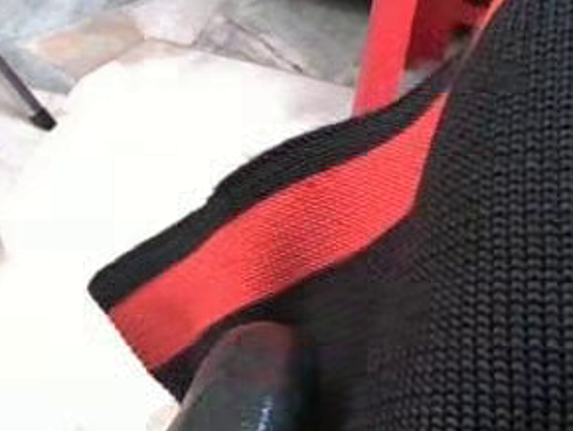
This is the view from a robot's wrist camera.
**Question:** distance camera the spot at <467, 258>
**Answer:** 6.2 centimetres

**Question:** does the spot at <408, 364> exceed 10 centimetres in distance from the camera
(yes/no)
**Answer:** No

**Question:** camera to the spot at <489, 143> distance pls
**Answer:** 6.5 centimetres

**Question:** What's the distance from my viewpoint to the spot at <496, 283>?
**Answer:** 5.9 centimetres

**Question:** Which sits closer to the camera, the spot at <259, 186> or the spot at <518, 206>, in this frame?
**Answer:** The spot at <518, 206>

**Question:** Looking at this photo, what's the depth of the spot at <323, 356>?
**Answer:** 9.8 centimetres

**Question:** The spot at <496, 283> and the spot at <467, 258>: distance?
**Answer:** 0.4 centimetres

